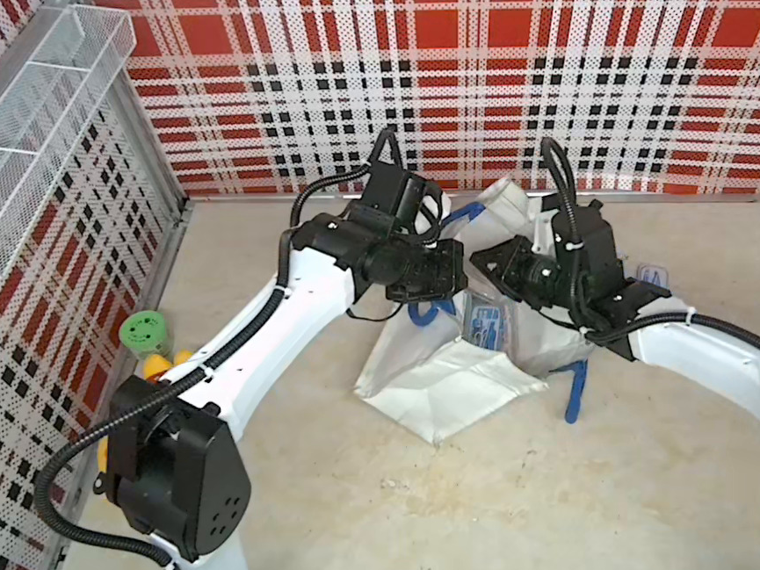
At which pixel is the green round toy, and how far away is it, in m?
(144, 331), 0.995 m
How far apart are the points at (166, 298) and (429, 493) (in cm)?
56.3
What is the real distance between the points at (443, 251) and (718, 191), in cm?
75.0
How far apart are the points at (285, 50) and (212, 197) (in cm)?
37.8
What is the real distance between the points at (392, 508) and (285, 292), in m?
0.446
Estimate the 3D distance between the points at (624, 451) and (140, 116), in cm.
95.7
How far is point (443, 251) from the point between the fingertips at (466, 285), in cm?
10.6
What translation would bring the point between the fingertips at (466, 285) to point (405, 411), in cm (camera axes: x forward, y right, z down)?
5.6, -8.5, 17.9
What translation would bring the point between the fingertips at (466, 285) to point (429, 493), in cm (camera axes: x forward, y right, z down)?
4.0, -5.1, 28.7
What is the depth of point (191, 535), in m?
0.469
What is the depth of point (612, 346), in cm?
68.8
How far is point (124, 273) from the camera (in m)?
1.110
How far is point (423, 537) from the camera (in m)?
0.843
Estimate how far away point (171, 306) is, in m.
1.095
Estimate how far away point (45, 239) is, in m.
0.895
